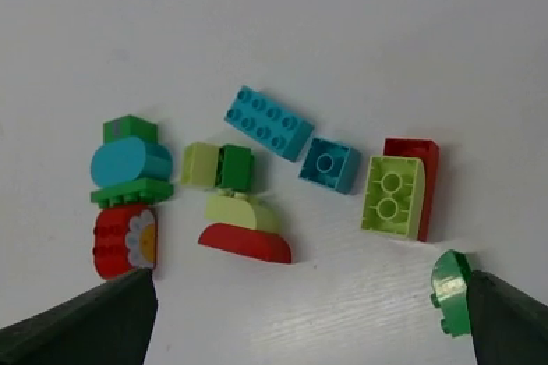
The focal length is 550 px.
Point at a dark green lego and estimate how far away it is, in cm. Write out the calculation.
Location: (236, 159)
Endpoints: (233, 189), (236, 145)
Size in pixels = √((236 - 233)² + (189 - 145)²) = 44 px
Real size ≈ 3.2 cm
Depth = focal length · real size / size in pixels = 550 · 3.2 / 44 = 40.0 cm
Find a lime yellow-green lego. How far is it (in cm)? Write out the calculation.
Location: (239, 211)
Endpoints: (206, 203), (276, 217)
Size in pixels = √((276 - 206)² + (217 - 203)²) = 71 px
Real size ≈ 5.2 cm
Depth = focal length · real size / size in pixels = 550 · 5.2 / 71 = 40.3 cm
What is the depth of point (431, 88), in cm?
36.8
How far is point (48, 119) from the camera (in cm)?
53.9
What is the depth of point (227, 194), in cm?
40.5
